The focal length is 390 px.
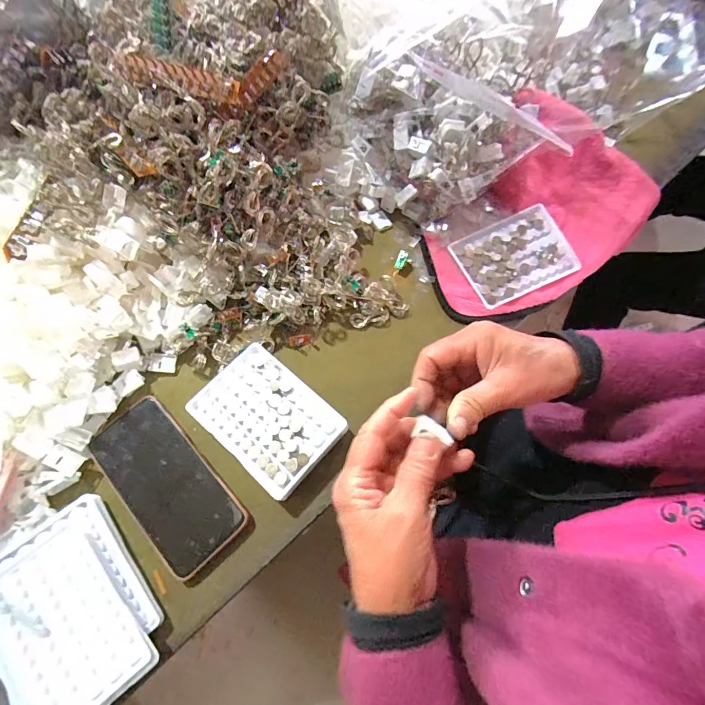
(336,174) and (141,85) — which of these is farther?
(336,174)

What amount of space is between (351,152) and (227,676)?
1.124m

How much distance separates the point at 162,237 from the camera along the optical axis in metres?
0.404

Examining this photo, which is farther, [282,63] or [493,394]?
[282,63]

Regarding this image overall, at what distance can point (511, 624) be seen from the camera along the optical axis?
243 mm

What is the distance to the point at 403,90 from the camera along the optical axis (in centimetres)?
42.6

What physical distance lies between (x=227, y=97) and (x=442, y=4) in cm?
33.7

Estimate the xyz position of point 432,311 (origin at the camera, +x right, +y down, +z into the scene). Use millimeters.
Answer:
(92, -48, 448)

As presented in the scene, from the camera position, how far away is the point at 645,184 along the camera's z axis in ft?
1.641

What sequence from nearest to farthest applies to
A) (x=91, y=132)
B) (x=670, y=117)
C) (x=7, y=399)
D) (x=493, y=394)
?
(x=493, y=394) < (x=7, y=399) < (x=91, y=132) < (x=670, y=117)

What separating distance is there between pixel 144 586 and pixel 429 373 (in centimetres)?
30.4

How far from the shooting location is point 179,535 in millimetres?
516

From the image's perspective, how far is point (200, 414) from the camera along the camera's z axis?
37.8 cm

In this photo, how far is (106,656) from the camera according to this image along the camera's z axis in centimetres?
30.1

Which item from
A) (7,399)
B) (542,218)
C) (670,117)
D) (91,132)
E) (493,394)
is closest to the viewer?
(493,394)

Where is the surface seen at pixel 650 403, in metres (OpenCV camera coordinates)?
(0.226, 0.038, 0.296)

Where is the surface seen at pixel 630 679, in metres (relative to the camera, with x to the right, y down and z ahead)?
(0.123, 0.144, 0.172)

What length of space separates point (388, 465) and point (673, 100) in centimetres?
62.1

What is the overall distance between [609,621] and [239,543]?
28.2 cm

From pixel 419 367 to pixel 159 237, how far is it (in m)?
0.300

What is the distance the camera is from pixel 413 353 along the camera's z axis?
42.8cm

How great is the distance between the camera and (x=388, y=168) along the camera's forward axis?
1.510 feet
